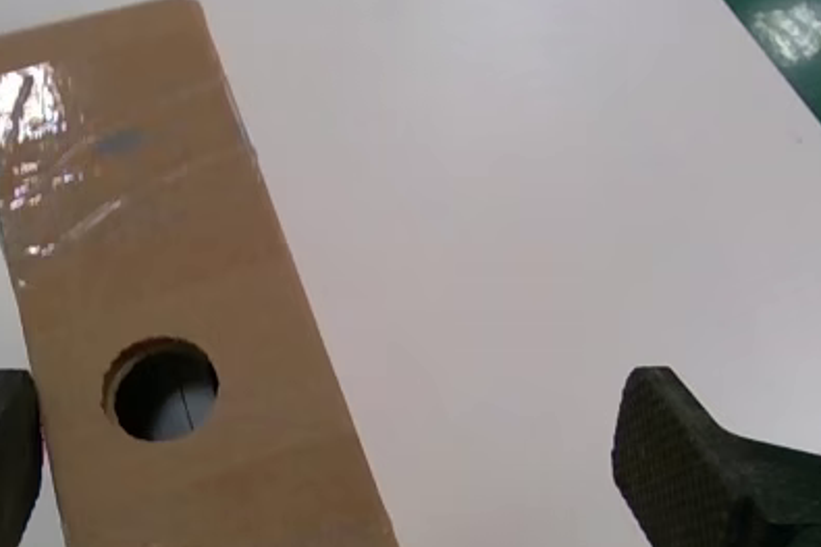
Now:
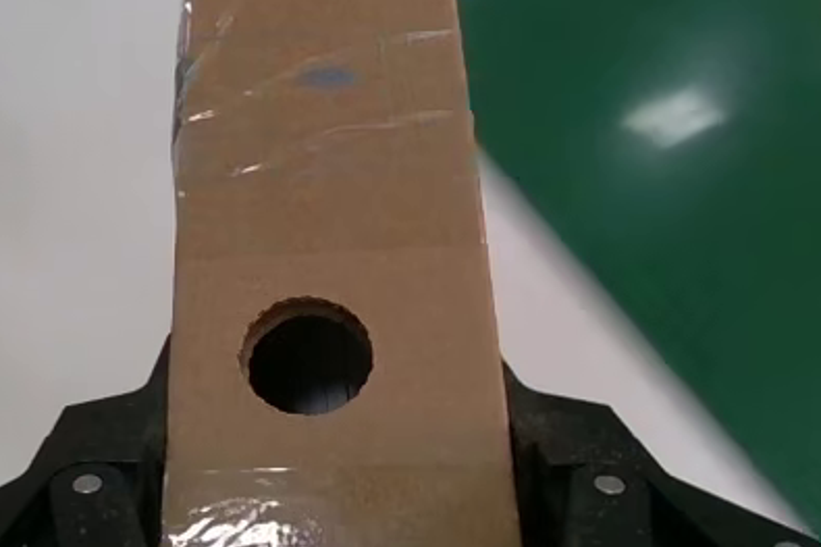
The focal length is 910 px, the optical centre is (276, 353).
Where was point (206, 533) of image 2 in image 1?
moved
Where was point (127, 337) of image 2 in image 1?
[291, 67]
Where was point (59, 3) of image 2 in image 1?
out of view
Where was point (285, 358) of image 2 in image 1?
moved
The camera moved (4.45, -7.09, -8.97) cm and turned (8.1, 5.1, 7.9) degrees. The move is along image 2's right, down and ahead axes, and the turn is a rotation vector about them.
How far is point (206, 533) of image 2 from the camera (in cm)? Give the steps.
In image 1: it moved, so can't triangulate
Depth by eye: about 12.3 cm
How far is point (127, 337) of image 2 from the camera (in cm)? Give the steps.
In image 1: (291, 67)
Lens distortion: small
With the camera's turn undone = (291, 67) rotated by (-8.1, -5.1, -7.9) degrees = (181, 208)
Disparity in y = 208 - 337 = -129 px
Pixels from centre = 208 - 353 = -145 px
Depth = (focal length * move down - pixels from centre * move ahead) / disparity = (910 * (-7.09) - (-145) * (-8.97)) / (-129) = (-6451.9 - 1300.65) / (-129) = -7752.55 / (-129) = 60.1 cm
